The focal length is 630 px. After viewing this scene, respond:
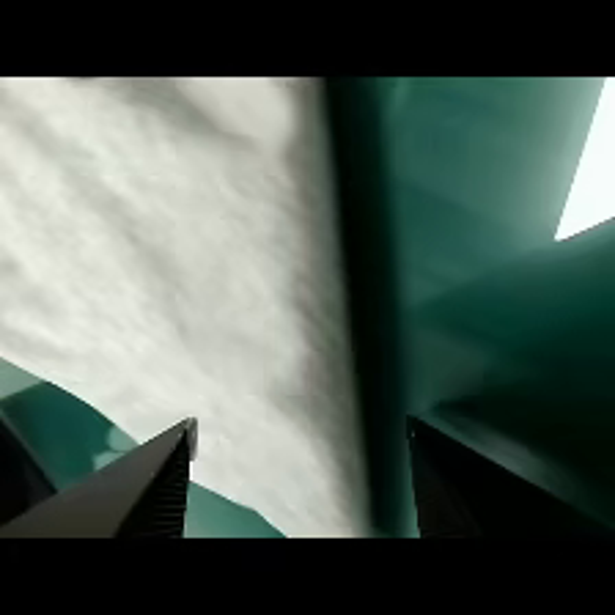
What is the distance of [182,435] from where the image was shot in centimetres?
15.5

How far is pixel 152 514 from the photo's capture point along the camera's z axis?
5.28 inches

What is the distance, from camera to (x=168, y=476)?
0.143m

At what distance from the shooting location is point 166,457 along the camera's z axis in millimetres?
141

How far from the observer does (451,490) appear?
0.428ft

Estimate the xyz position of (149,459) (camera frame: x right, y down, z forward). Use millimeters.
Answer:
(-26, 26, 138)

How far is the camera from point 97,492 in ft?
0.395

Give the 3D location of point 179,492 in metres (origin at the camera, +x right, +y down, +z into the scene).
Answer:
(-0.021, 0.037, 0.154)

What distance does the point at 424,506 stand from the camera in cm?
15.1

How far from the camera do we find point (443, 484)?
0.445 ft

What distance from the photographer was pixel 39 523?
0.357ft

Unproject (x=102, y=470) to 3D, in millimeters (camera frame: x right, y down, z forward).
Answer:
(-34, 27, 132)
